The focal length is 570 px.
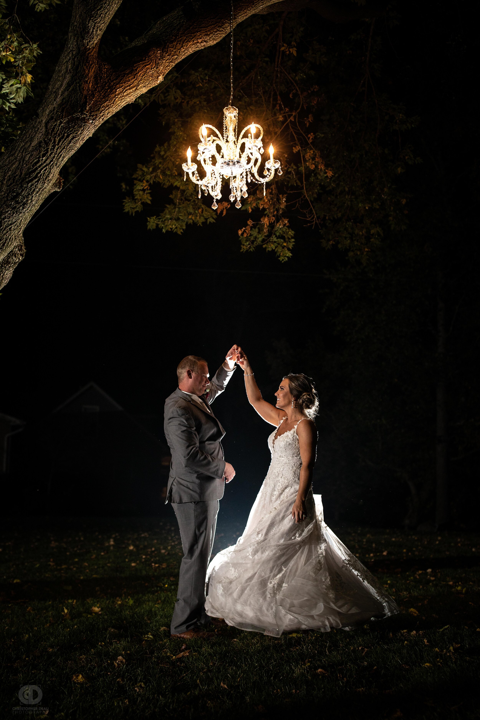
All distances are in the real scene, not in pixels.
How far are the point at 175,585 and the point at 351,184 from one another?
6.71 m

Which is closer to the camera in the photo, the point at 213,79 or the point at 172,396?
the point at 172,396

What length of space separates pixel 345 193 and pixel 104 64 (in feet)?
17.9

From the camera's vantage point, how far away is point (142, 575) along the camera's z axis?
8.55m

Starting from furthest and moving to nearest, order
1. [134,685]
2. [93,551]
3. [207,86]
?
[93,551] > [207,86] > [134,685]

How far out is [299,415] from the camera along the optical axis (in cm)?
537

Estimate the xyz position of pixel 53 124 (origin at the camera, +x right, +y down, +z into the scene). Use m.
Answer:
(-1.60, -2.02, 4.90)

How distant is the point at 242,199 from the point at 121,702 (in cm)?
899

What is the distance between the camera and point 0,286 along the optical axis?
506 cm

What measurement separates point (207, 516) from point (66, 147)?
11.3ft

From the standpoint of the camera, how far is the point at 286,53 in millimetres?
8969

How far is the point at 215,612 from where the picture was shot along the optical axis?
4949mm

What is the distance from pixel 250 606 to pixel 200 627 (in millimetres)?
536

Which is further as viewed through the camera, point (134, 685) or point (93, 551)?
point (93, 551)

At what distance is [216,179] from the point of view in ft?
21.3

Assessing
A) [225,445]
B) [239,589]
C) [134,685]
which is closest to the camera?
[134,685]

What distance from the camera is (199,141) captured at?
9.44 meters

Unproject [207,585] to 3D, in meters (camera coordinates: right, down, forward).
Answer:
(-0.31, 2.11, 5.34)

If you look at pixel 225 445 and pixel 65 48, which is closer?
pixel 65 48

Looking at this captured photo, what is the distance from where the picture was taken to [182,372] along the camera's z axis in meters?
5.16

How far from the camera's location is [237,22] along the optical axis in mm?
5617

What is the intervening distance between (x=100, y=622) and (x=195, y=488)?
5.89 ft

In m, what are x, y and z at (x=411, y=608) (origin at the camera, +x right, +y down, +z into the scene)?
(1.73, 2.50, 5.75)
